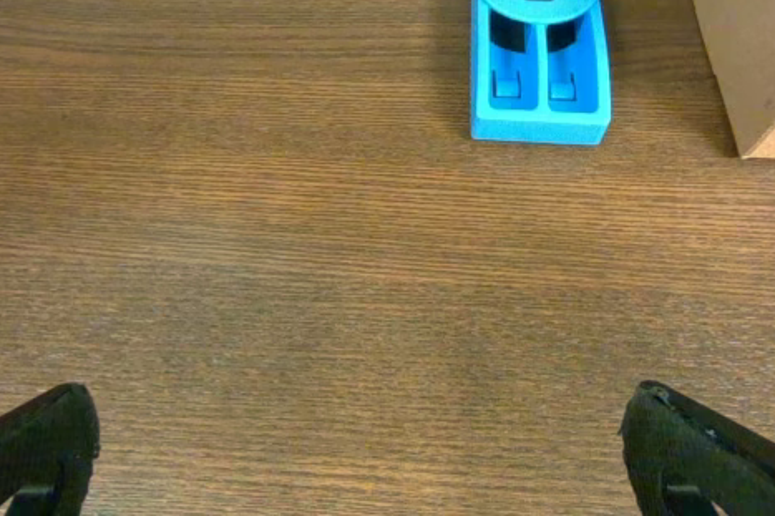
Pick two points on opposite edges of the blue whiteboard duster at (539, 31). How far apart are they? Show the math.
Actual size ≈ 5.5 cm
Endpoints: (472, 31), (603, 31)
Size in the image = 603 − 472 = 131 px
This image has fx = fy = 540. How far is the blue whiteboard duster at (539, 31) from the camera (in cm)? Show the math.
Distance from the camera = focal length × actual size ÷ size in the image = 540 × 5.5 ÷ 131 = 22.7 cm
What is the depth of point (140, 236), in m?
0.216
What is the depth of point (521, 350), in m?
0.187
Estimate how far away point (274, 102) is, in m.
0.245
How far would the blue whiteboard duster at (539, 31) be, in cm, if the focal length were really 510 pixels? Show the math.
Distance from the camera = focal length × actual size ÷ size in the image = 510 × 5.5 ÷ 131 = 21.4 cm
